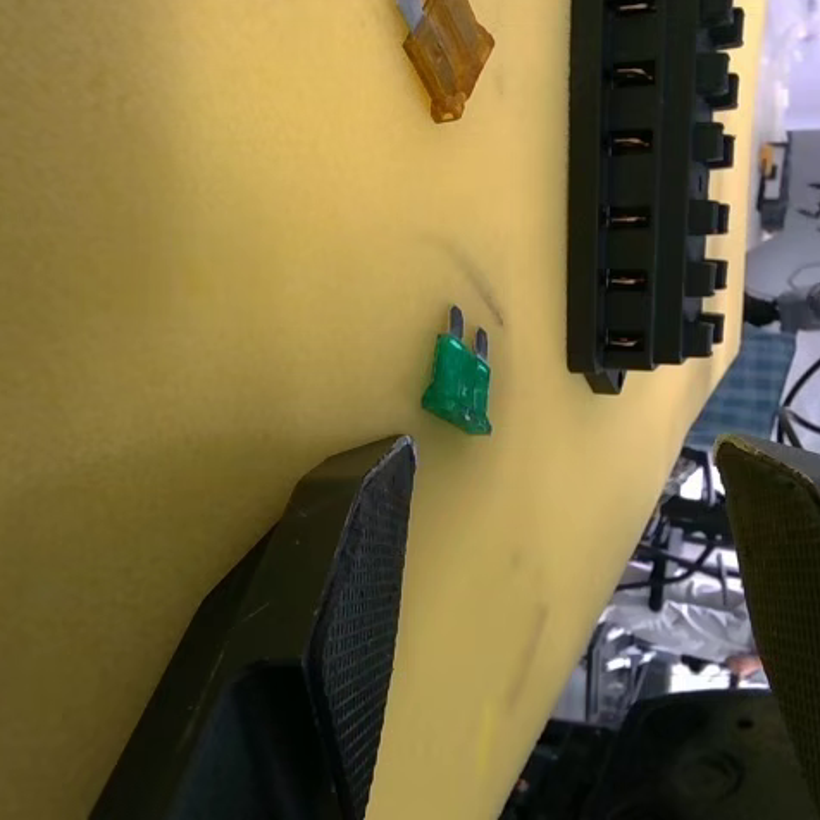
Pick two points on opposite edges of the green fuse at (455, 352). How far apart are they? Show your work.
True size ≈ 2.1 cm
Edge pixels: (454, 305), (457, 426)
Apparent size = √((457 − 454)² + (426 − 305)²) = 121 px
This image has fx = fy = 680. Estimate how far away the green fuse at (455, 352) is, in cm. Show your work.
Depth = focal length × true size ÷ apparent size = 680 × 2.1 ÷ 121 = 11.8 cm
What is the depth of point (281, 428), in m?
0.08
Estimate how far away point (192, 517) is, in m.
0.07
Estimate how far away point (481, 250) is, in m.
0.13
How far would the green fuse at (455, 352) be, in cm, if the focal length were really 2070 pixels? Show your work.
Depth = focal length × true size ÷ apparent size = 2070 × 2.1 ÷ 121 = 35.9 cm
